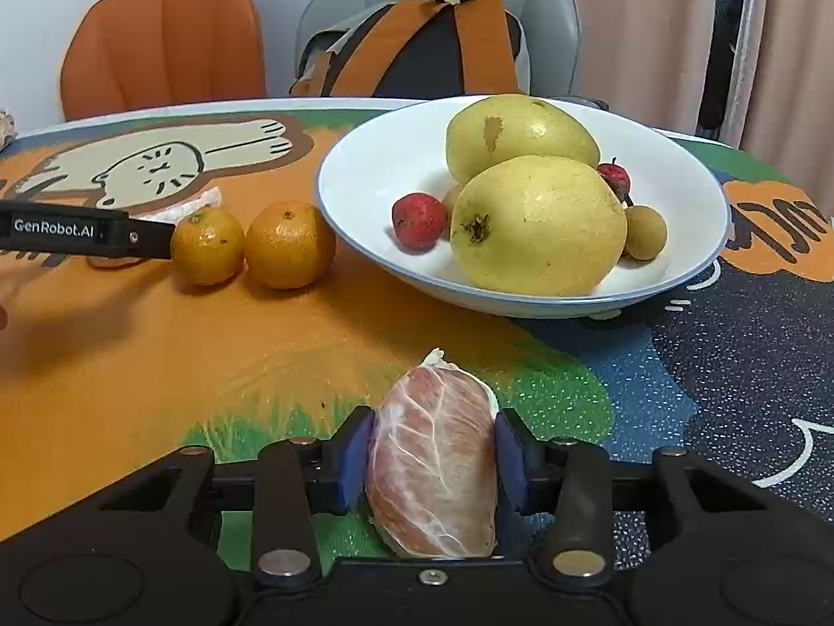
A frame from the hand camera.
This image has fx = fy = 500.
Input: When rendering a z-buffer whose values increase with distance from the camera, which has the larger value, the peeled pomelo segment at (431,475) or the small red fruit at (417,213)? Answer in JSON.
Output: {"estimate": "the small red fruit"}
Input: In a y-up frame laid over the photo, is the y component of the offset vector from the peeled pomelo segment toward the yellow pear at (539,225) positive or negative? Answer in JSON.
Output: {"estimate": "positive"}
Input: First claim: the peeled pomelo segment is not nearer the camera than the small red fruit at (417,213). Second claim: the small red fruit at (417,213) is not nearer the camera than the peeled pomelo segment. Which is mistaken, the second claim or the first claim? Answer in JSON.
Output: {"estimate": "the first claim"}
Input: If the gripper ignored the item closer to the image's top edge, which of the small red fruit at (417,213) or the peeled pomelo segment would it pick? Answer in JSON.
Output: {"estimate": "the peeled pomelo segment"}
